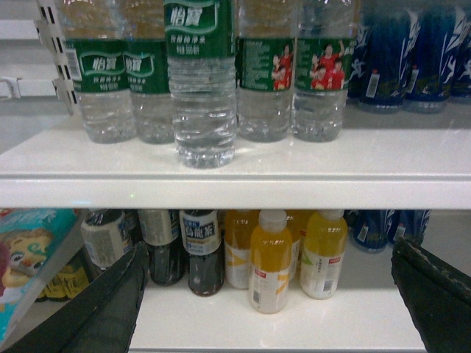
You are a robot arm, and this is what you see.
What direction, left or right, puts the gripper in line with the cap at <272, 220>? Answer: Right.
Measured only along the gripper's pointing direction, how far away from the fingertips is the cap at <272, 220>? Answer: About 0.257 meters.
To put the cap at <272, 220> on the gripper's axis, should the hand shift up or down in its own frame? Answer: Down.
